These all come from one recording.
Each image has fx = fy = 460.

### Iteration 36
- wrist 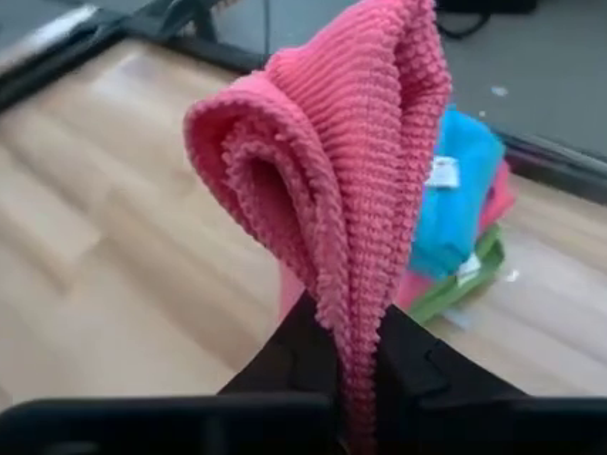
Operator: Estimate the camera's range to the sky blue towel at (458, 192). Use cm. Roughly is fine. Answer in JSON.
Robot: {"result_cm": 27}
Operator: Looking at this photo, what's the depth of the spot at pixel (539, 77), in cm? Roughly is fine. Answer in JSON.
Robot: {"result_cm": 181}

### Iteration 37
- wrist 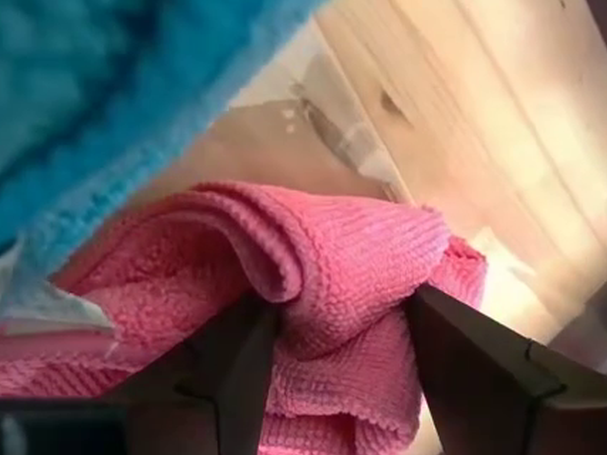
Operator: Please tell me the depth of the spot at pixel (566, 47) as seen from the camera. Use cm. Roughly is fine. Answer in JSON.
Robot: {"result_cm": 14}
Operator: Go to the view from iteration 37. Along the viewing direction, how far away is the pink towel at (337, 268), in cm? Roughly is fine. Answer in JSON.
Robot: {"result_cm": 9}
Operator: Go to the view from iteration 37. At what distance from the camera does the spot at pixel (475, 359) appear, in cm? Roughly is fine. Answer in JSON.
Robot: {"result_cm": 8}
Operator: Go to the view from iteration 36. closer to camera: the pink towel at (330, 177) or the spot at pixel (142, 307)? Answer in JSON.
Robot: {"result": "pink towel at (330, 177)"}
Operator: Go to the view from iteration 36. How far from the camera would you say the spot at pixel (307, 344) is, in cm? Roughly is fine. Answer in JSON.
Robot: {"result_cm": 7}
